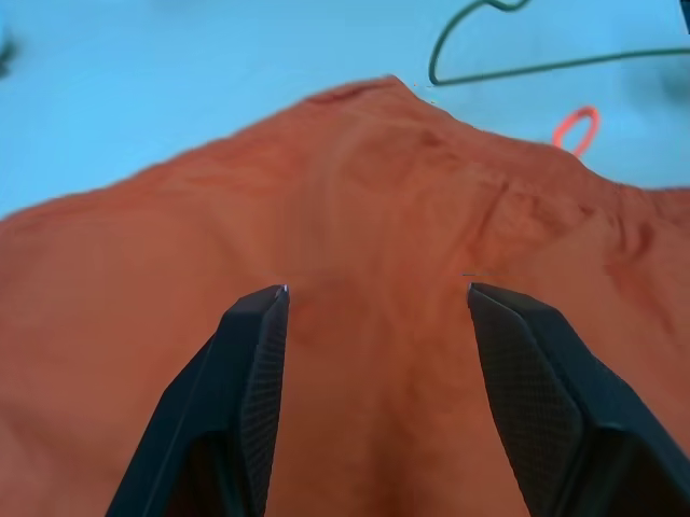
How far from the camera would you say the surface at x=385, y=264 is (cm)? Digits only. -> 22
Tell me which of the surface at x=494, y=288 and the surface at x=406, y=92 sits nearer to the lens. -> surface at x=494, y=288
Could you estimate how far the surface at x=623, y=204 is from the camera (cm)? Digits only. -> 24
